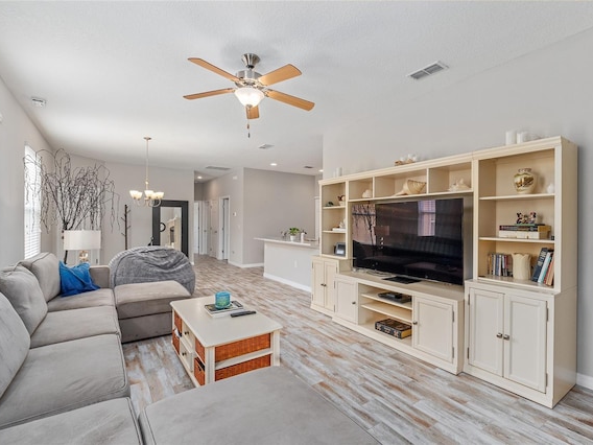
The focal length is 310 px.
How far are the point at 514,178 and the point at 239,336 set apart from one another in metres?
2.58

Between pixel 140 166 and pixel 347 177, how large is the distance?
20.6 feet

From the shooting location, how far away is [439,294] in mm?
2803

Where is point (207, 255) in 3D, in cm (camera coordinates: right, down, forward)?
(-314, 116, 1107)

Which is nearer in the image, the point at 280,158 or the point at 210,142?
the point at 210,142

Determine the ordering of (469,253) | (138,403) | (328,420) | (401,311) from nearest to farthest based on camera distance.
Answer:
(328,420)
(138,403)
(469,253)
(401,311)

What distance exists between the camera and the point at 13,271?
2.47 m

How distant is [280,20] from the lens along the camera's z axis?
7.20ft

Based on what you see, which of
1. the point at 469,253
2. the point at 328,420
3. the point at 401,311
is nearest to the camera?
the point at 328,420

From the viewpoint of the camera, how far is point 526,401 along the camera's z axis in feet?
7.05

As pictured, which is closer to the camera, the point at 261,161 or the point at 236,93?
the point at 236,93

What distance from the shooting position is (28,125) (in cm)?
433

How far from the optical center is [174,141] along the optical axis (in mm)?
5594

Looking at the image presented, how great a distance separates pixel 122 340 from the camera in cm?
327

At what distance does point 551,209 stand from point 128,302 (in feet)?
13.2

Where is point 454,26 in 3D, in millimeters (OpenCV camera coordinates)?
(1157, -1430, 2219)

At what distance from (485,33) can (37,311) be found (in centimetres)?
398

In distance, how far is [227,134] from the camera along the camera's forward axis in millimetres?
5109

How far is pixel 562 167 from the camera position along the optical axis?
2141mm

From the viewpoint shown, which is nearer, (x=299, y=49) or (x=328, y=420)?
(x=328, y=420)

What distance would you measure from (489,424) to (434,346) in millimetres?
837

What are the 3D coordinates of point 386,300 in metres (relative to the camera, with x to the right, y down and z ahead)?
(0.97, 0.83, 3.29)

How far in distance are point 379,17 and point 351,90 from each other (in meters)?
1.22
